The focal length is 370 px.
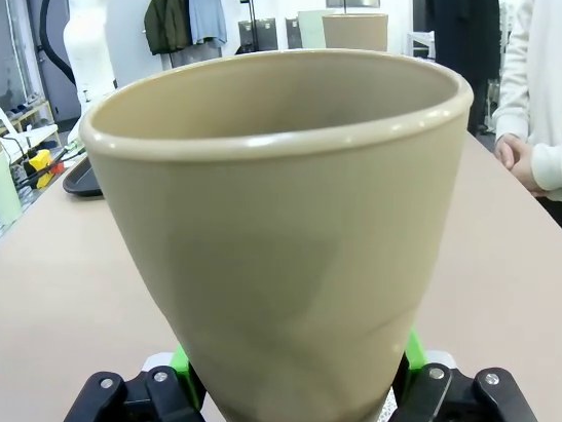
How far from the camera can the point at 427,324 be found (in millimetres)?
207

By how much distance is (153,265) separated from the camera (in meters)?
0.064

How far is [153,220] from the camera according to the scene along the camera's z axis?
5.6cm

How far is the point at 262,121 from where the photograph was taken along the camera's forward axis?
0.112 metres

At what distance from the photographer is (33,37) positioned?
12.790ft

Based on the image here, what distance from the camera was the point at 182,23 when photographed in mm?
3605

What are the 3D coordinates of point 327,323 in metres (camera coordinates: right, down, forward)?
(0.008, 0.021, 0.066)

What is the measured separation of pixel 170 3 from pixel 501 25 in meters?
3.229

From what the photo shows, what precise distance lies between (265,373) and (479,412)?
0.195 ft

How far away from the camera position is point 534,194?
0.506m

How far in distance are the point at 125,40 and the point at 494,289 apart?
461.6 centimetres

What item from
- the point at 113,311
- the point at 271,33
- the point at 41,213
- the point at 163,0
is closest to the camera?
the point at 113,311

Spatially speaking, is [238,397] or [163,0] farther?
[163,0]

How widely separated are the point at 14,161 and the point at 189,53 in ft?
11.538

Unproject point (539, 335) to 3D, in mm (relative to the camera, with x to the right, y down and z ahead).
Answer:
(160, 76, 182)

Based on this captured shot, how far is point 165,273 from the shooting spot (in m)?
0.064

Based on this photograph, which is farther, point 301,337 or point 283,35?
point 283,35

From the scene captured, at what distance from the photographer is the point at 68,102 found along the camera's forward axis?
4.388 meters

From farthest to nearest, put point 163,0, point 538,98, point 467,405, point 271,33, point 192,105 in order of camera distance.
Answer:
1. point 271,33
2. point 163,0
3. point 538,98
4. point 192,105
5. point 467,405

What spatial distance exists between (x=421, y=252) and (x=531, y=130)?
66.1 cm

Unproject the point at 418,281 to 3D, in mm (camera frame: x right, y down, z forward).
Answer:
(28, 15, 72)

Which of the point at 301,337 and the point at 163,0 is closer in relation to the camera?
the point at 301,337

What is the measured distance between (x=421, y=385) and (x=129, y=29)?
4658mm
